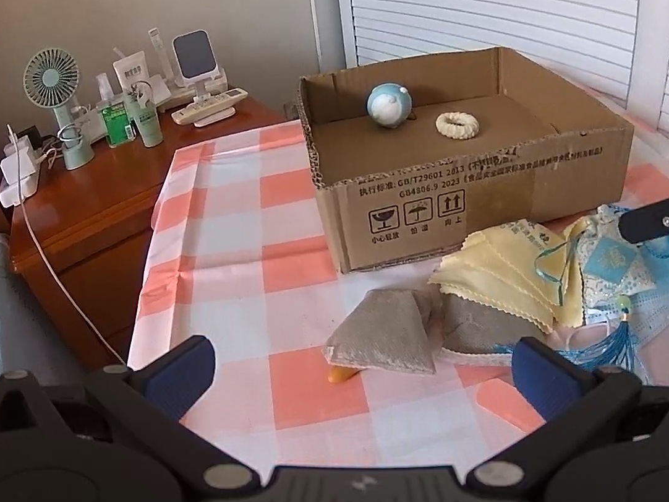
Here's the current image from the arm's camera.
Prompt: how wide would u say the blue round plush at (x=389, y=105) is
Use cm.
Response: approx. 5 centimeters

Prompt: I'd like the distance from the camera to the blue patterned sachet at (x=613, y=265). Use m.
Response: approx. 0.26 meters

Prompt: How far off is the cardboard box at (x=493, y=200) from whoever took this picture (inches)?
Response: approx. 13 inches

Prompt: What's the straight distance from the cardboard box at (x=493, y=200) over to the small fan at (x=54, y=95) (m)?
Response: approx. 0.69 meters

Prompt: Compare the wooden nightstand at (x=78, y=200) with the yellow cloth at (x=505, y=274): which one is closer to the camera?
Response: the yellow cloth

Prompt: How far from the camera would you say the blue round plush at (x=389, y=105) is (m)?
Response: approx. 0.45 meters

